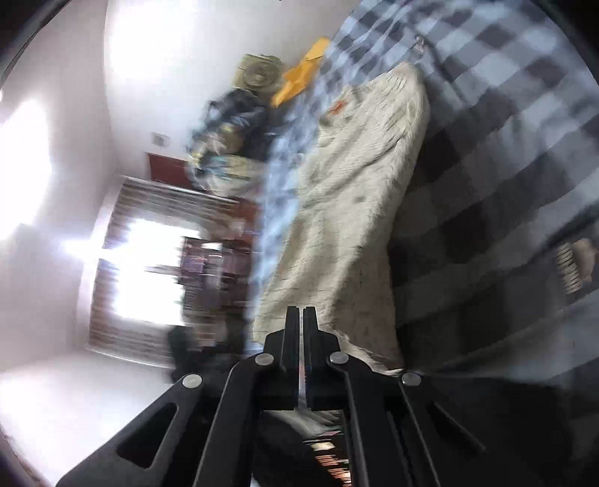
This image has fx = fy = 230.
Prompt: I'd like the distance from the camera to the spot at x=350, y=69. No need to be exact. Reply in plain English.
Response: Looking through the camera, the spot at x=350, y=69 is about 17 inches away.

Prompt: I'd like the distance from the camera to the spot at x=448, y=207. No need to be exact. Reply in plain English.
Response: Looking through the camera, the spot at x=448, y=207 is about 9 inches away.

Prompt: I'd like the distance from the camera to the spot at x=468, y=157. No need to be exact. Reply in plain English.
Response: Looking through the camera, the spot at x=468, y=157 is about 8 inches away.

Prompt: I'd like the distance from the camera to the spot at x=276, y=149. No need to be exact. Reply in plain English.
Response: Looking through the camera, the spot at x=276, y=149 is about 33 inches away.

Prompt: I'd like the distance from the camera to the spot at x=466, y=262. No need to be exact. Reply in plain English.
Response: Looking through the camera, the spot at x=466, y=262 is about 8 inches away.

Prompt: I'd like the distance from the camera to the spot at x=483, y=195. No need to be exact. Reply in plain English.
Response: Looking through the camera, the spot at x=483, y=195 is about 7 inches away.

